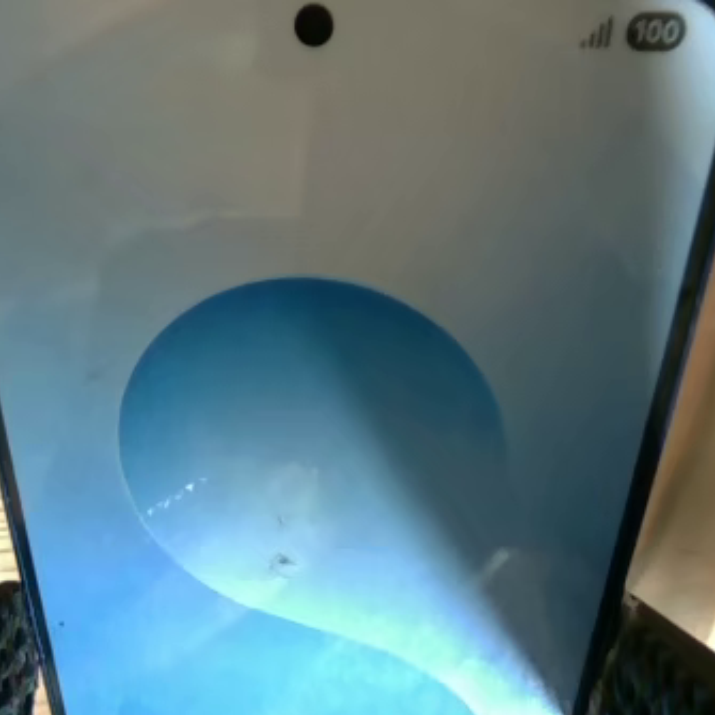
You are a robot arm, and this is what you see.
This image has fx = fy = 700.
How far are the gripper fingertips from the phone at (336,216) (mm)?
58 millimeters
